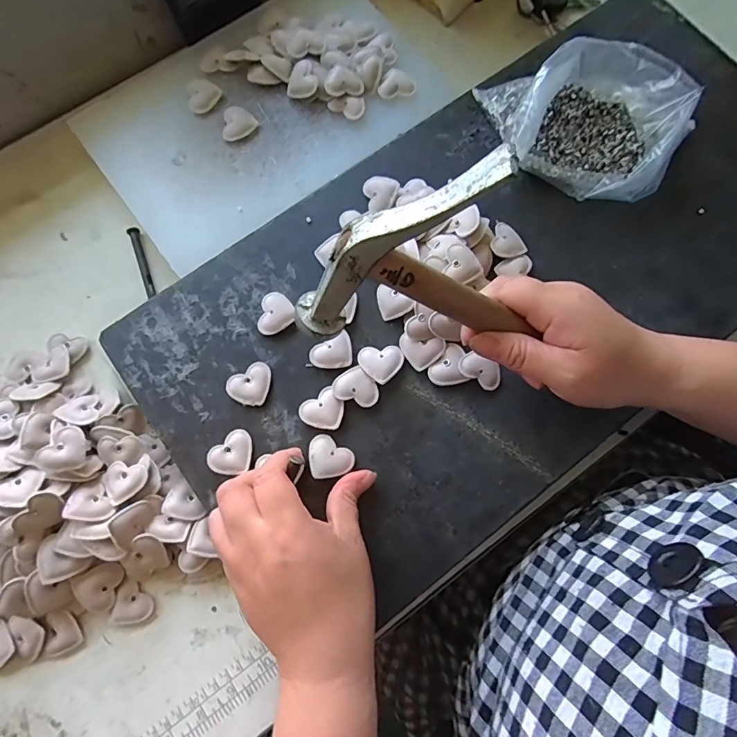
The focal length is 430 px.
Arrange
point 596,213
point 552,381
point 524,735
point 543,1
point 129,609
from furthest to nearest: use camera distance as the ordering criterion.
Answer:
point 543,1
point 596,213
point 129,609
point 552,381
point 524,735

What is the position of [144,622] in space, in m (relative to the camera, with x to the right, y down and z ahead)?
(-0.164, 0.186, 0.318)

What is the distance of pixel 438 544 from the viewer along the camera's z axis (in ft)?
1.00

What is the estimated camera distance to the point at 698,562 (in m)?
0.19

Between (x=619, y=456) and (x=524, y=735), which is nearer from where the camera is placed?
(x=524, y=735)

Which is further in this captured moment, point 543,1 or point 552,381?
point 543,1

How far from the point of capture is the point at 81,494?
0.31 meters

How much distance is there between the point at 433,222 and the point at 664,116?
0.943 feet

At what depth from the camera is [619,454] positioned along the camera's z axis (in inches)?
15.00

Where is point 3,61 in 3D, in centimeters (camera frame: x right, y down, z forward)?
(-30.7, -25.8, 36.6)

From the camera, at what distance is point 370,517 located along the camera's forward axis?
31.1cm

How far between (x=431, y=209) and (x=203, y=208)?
0.25 metres

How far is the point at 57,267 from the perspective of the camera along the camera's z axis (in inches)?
15.01

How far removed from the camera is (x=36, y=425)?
12.54 inches

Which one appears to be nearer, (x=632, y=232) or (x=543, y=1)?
(x=632, y=232)

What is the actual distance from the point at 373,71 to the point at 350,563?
1.303ft

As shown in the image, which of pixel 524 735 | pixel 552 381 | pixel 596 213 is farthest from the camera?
pixel 596 213

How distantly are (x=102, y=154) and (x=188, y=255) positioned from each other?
0.12 meters

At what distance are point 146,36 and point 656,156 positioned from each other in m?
0.46

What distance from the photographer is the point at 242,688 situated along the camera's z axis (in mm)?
312

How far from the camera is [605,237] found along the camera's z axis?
354mm

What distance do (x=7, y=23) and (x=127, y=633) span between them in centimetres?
48.6

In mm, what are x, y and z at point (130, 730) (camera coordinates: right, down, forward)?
(-168, 255, 306)
